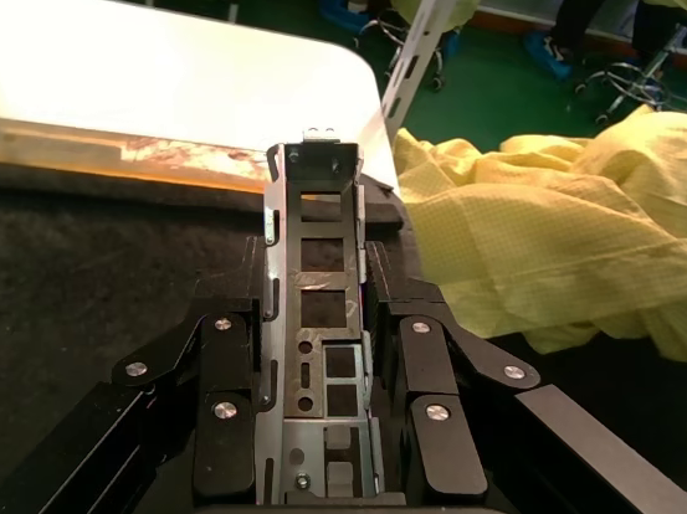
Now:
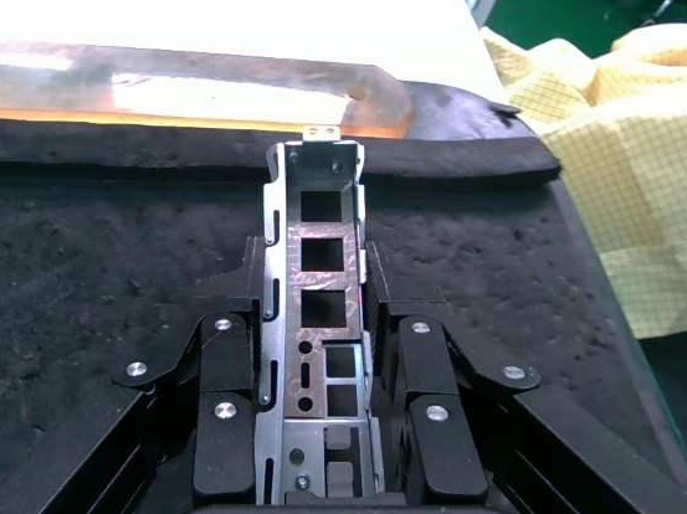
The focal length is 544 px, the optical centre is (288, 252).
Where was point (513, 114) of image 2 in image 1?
[390, 190]
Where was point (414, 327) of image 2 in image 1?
on the gripper
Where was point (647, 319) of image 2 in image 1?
[480, 327]
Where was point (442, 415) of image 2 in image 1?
on the gripper
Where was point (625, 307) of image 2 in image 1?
[466, 318]
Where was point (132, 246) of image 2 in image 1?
[158, 244]
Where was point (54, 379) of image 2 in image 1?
[117, 301]
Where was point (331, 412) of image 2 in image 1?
moved
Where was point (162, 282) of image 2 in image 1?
[172, 263]
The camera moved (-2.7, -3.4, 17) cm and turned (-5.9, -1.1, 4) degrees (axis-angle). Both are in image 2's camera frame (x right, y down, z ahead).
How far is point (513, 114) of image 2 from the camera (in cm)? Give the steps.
In image 1: (390, 190)
Lens distortion: small
With the camera's turn undone = (390, 190) rotated by (5.9, 1.1, -4) degrees = (396, 125)
Parallax in x = 396 - 513 = -117 px
Pixels from centre = 396 - 288 = 108 px
Depth = (focal length * move right - pixels from centre * move ahead) / parallax = (544 * (-2.7) - 108 * 17) / (-117) = (-1468.8 - 1836) / (-117) = -3304.8 / (-117) = 28.2 cm
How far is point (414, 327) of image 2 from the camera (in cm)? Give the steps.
In image 1: it moves with the camera, so can't triangulate
Depth by eye ≈ 10.8 cm
